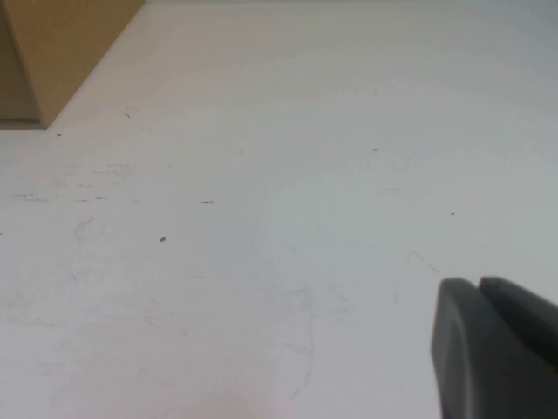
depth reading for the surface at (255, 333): 29 cm
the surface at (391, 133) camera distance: 45 cm
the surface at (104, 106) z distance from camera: 51 cm
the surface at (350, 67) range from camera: 56 cm
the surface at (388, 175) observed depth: 40 cm
